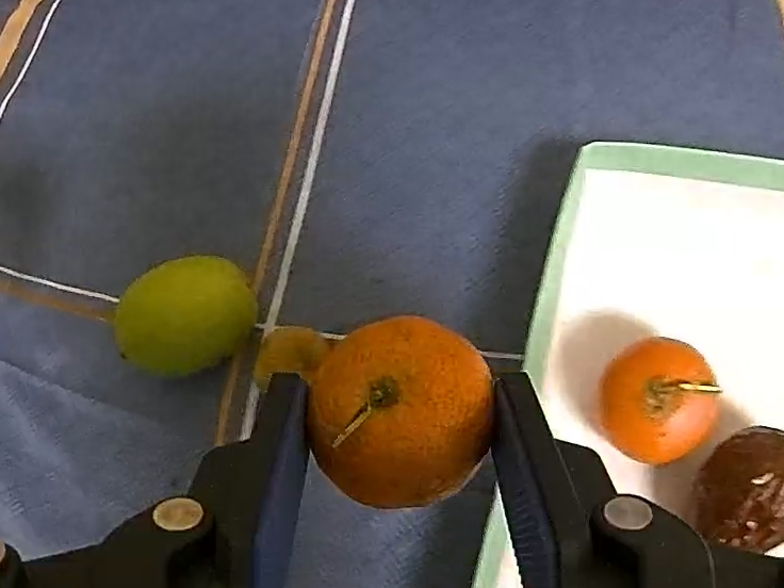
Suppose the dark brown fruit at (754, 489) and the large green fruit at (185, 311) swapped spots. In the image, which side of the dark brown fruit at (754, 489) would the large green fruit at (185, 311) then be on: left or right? right
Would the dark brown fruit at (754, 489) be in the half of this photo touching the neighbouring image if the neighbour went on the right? yes
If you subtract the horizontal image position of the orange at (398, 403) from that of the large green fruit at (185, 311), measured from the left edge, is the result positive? no
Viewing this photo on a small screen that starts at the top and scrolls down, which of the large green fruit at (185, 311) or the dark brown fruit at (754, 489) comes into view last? the dark brown fruit
